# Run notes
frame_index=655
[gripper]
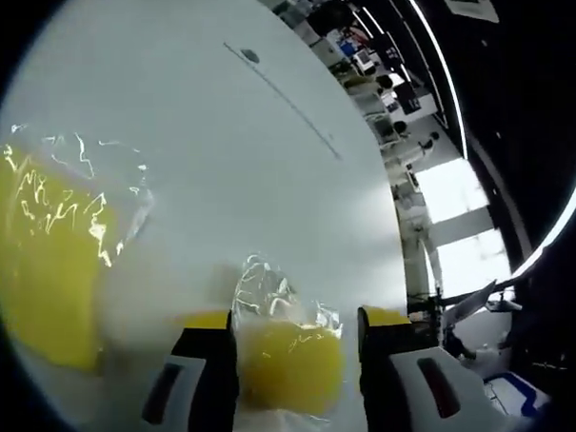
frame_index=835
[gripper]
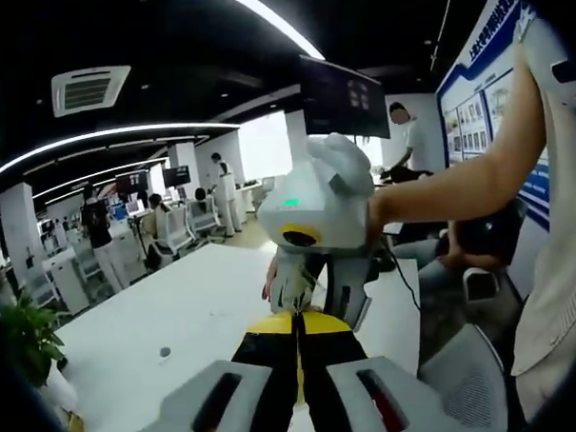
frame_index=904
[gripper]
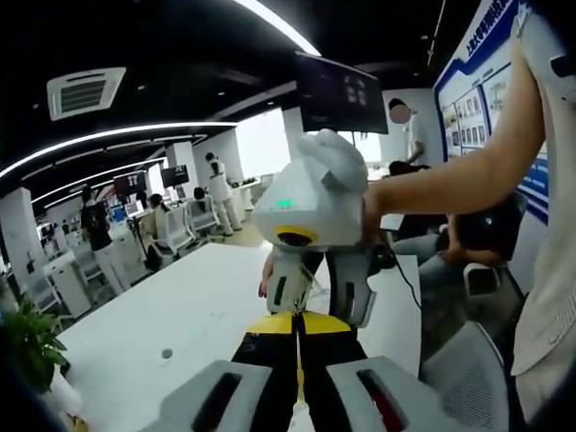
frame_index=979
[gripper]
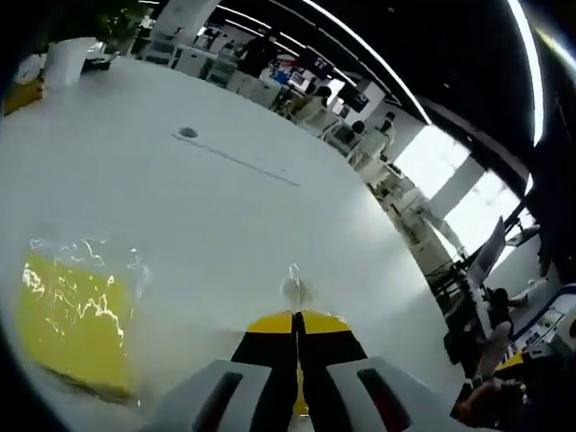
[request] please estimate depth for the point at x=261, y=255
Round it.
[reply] roughly 23 centimeters
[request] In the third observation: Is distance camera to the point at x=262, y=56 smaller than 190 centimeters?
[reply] no
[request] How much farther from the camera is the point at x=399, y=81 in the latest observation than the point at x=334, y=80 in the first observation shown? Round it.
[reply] 263 centimeters
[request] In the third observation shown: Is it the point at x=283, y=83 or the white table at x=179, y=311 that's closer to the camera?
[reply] the white table at x=179, y=311
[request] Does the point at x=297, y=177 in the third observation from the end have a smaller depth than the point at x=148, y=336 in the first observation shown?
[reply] no
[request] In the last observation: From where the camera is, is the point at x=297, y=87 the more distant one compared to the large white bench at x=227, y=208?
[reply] yes
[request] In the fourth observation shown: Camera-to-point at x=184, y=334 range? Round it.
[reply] roughly 12 centimeters
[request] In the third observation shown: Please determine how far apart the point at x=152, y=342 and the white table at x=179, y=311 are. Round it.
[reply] roughly 17 centimeters
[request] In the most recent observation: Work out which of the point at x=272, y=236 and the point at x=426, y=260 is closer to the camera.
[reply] the point at x=272, y=236
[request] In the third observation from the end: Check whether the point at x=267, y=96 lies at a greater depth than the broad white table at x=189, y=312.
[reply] yes
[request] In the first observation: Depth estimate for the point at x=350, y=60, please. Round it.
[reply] roughly 237 centimeters
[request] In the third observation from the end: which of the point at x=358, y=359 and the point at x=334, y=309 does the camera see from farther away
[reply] the point at x=334, y=309
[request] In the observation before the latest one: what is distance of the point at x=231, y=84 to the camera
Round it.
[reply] roughly 326 centimeters
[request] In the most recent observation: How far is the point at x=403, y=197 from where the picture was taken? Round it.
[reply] roughly 423 centimeters
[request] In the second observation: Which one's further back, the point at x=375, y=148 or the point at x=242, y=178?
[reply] the point at x=242, y=178
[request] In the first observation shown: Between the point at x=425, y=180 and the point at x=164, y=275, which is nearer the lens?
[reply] the point at x=164, y=275
